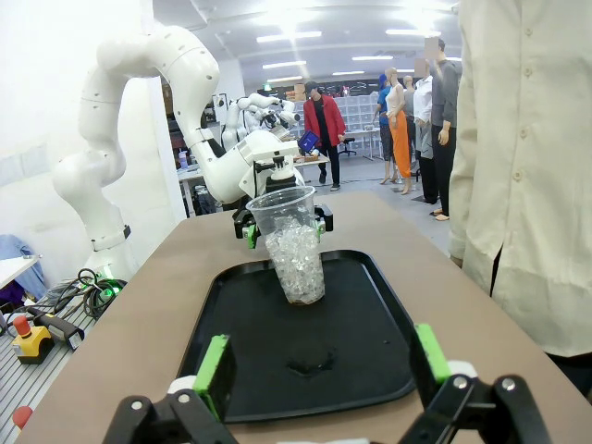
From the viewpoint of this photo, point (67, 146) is 174 centimetres away.
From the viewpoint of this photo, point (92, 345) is 41 centimetres away.
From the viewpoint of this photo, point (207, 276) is 58 centimetres away.
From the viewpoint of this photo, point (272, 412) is 27 centimetres away.
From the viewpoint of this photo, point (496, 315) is 33 centimetres away.
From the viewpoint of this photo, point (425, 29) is 434 centimetres away.
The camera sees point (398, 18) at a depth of 406 centimetres.
